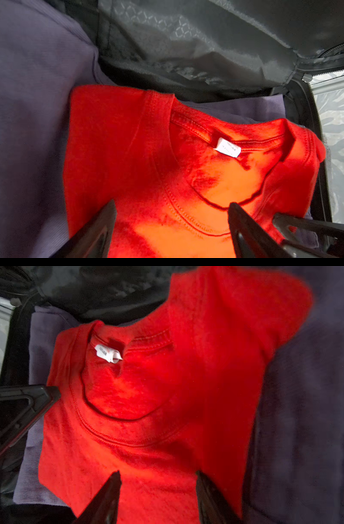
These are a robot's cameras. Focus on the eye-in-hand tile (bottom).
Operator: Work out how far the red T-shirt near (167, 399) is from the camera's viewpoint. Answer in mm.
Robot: 103 mm
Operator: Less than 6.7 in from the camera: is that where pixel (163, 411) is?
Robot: yes
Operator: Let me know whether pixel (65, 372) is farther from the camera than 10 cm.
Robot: yes
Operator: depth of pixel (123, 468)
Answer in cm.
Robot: 11.7 cm
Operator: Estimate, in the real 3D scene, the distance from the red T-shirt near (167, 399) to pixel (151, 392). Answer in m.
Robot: 0.014 m
